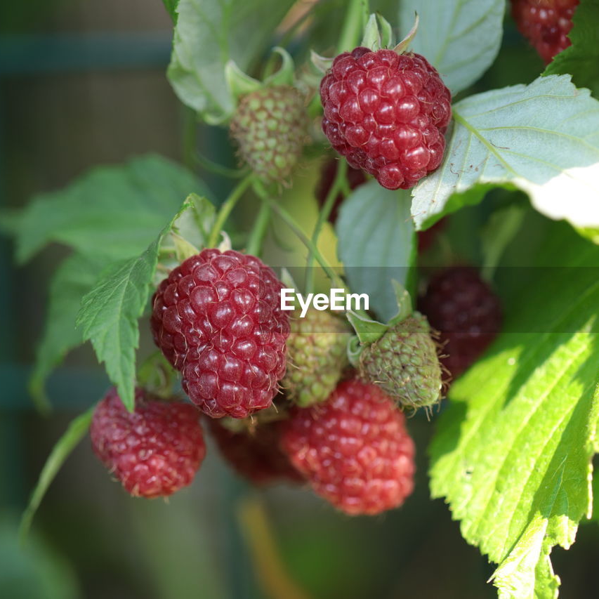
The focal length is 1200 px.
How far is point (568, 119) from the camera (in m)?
0.154
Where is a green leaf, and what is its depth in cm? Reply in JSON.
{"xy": [540, 156], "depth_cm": 15.1}
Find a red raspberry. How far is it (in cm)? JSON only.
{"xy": [222, 330], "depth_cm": 16.1}
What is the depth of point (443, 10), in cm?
17.4
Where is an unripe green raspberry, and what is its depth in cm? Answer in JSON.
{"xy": [315, 356], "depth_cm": 17.3}
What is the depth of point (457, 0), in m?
0.173
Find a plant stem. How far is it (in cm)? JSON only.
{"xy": [325, 216], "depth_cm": 18.5}
